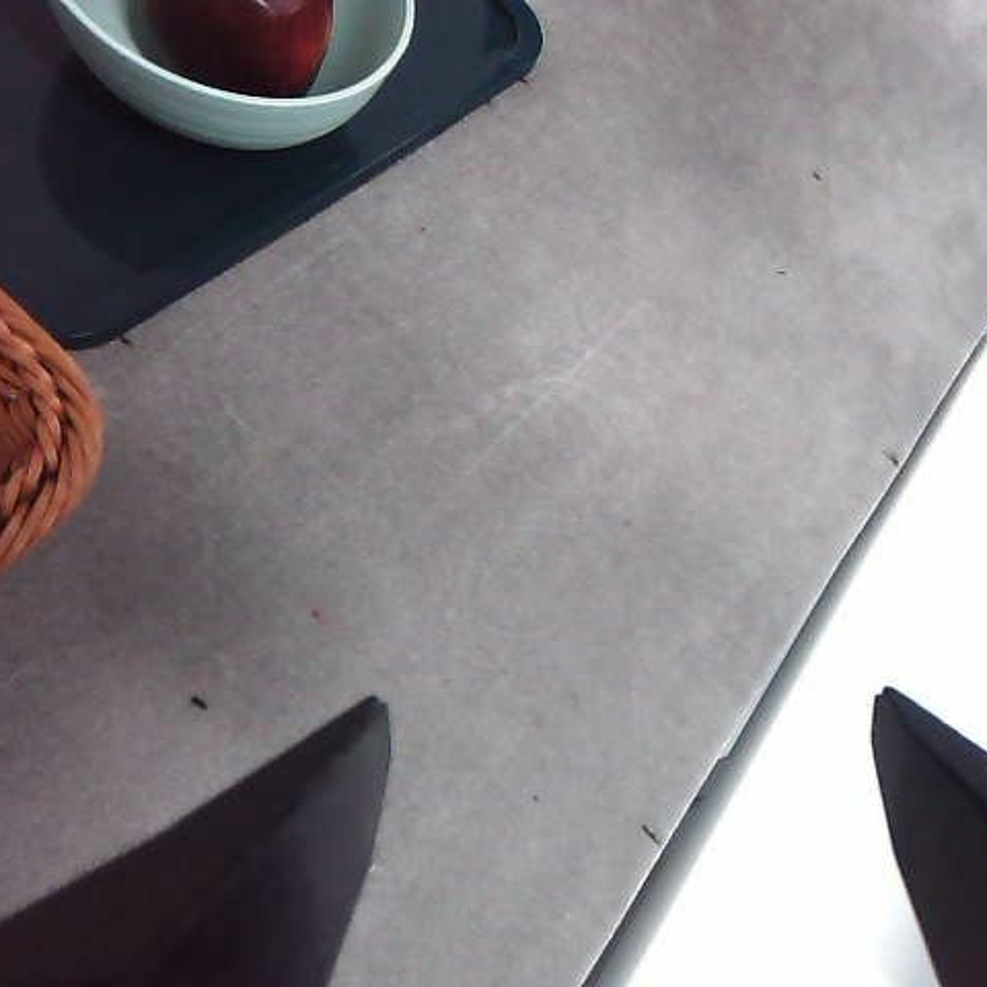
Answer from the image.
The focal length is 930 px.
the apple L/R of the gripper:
left
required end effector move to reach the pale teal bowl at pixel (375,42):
left: 0.096 meters; up: 0.106 meters; forward: 0.277 meters
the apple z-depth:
0.316 meters
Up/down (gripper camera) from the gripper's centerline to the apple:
up
